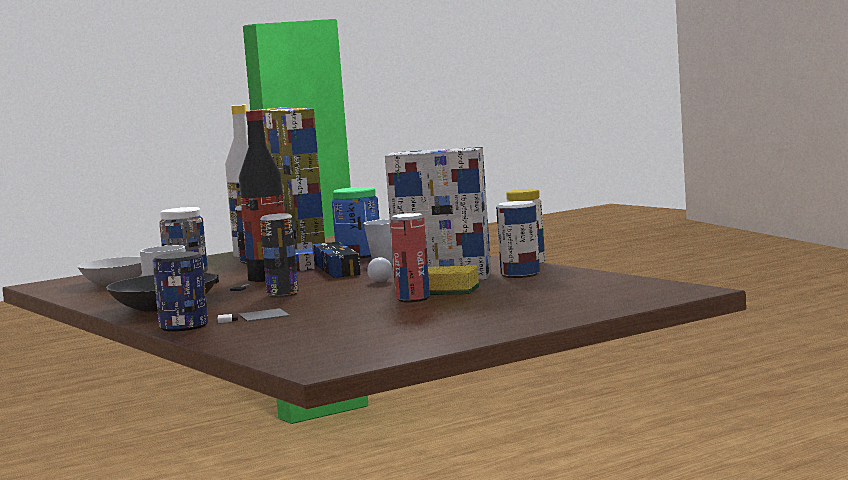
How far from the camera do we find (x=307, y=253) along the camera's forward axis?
267.5 cm

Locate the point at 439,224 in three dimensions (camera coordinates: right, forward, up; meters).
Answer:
(0.026, 2.425, 0.026)

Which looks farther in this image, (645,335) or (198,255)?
(645,335)

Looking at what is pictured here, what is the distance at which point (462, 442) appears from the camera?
153.01 inches

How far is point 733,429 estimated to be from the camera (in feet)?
12.523

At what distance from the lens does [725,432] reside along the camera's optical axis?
3.795 m

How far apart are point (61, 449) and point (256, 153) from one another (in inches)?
73.81

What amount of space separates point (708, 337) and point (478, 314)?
2.961 metres

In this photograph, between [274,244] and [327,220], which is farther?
[327,220]

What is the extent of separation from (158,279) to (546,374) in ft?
8.423

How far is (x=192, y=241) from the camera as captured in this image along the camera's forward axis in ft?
8.825

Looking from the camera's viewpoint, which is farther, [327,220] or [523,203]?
[327,220]

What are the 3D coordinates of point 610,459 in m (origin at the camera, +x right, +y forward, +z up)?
(0.466, 3.634, -0.548)

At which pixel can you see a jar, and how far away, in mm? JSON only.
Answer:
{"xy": [354, 217], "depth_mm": 2754}

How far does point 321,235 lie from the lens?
9.482ft

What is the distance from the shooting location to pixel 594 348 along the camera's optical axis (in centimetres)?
490.5

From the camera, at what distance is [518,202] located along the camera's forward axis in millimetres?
2433

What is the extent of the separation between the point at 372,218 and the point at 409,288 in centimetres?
52.8
